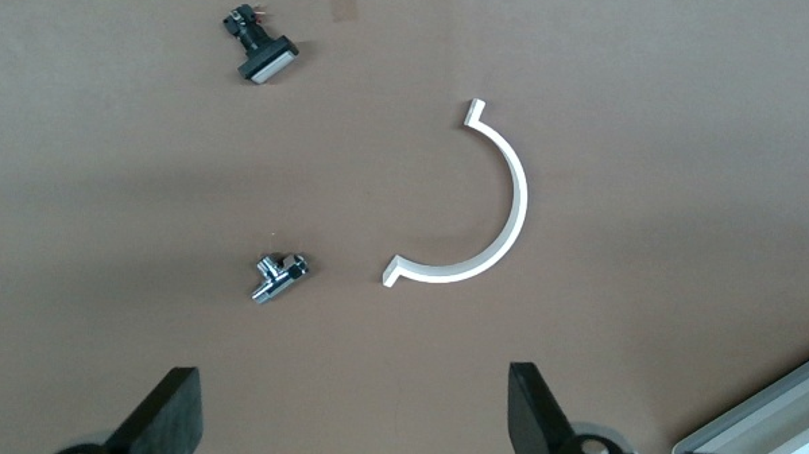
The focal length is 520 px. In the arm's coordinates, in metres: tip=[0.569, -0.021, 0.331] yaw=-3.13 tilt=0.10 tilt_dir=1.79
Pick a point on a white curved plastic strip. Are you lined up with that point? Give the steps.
White curved plastic strip: pixel (399, 267)
Going straight down, the gripper lands at: (371, 181)
Error right in the picture ≈ 0.024 m
Error up in the picture ≈ -0.079 m
Picture right, in the arm's axes = (cos(yaw), sin(yaw)) = (cos(-3.13), sin(-3.13)) = (-1.000, -0.012)
Picture up, in the arm's axes = (-sin(yaw), cos(yaw)) = (0.012, -1.000)
Move = error right * picture right + error up * picture up = 0.024 * (-1.000, -0.012) + (-0.079) * (0.012, -1.000) = (-0.025, 0.079) m
New position = tip + move = (0.569, -0.021) + (-0.025, 0.079) = (0.544, 0.058) m
Length of the move = sqrt((-0.025)^2 + 0.079^2) = 0.083 m
Lined up (within 0.02 m)? 0.083 >= 0.02, so no
